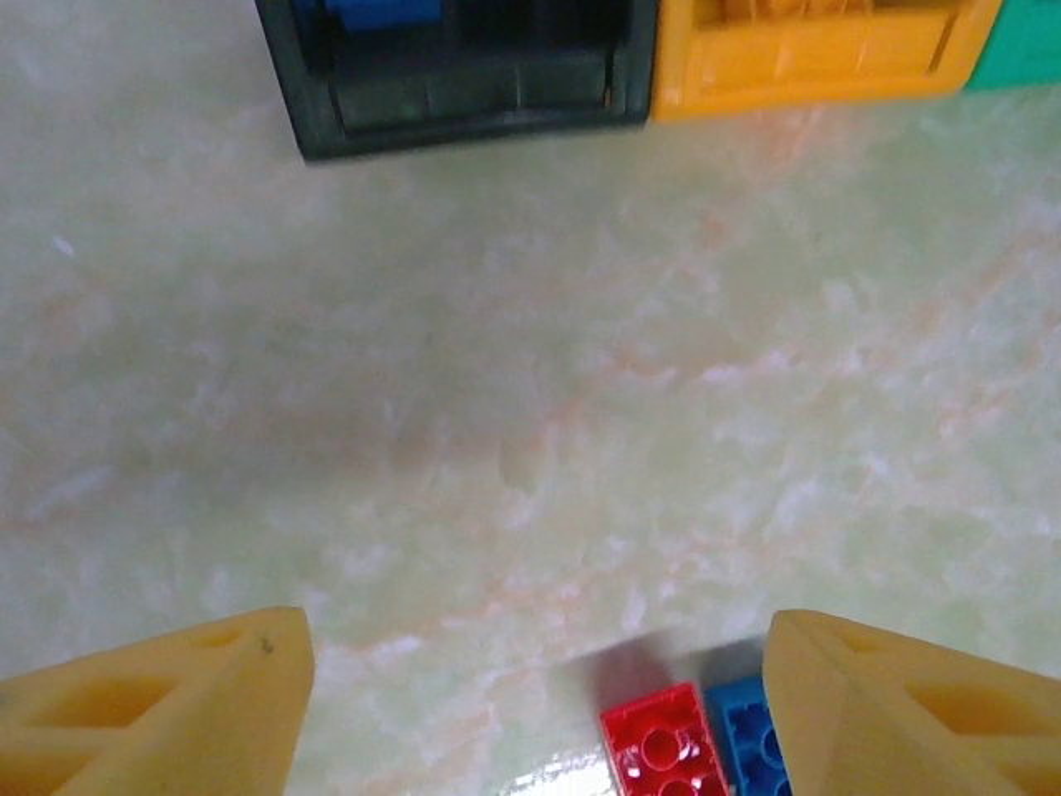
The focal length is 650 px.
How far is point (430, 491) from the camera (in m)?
0.231
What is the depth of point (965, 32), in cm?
22.5
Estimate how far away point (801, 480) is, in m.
0.242
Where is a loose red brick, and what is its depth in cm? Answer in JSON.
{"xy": [663, 747], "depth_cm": 20.4}
